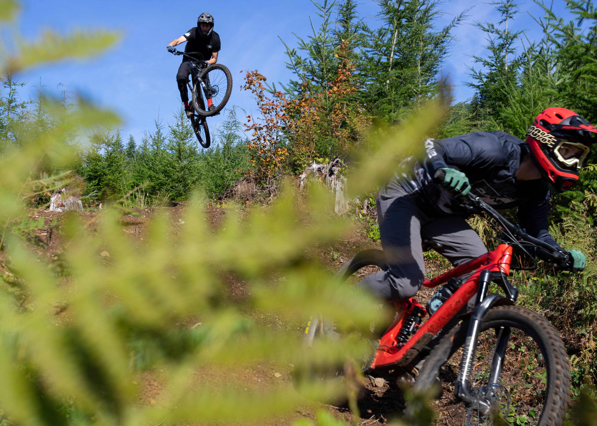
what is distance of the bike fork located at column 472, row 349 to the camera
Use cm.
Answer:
Around 191.2 cm.
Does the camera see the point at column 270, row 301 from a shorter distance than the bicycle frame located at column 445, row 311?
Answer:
Yes.
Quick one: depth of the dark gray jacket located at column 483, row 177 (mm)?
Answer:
Around 2124 mm.
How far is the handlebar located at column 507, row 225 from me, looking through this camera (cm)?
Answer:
Around 204.2 cm.
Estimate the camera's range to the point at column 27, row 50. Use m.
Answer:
Around 0.805 m.
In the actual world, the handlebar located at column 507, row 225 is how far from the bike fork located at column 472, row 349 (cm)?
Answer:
Around 47.5 cm.
